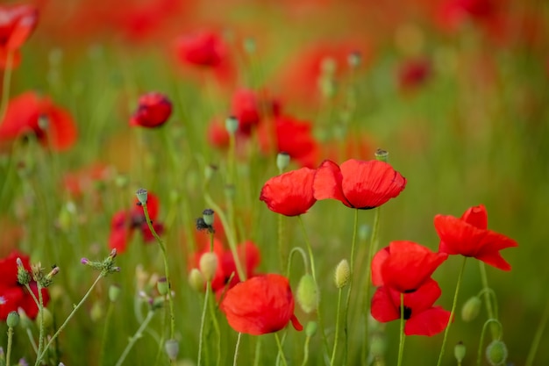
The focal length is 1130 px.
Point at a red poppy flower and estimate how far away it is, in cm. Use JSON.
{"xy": [358, 183], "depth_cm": 70.9}
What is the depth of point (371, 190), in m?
0.708
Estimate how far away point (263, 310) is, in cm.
69.0
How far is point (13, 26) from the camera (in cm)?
93.8
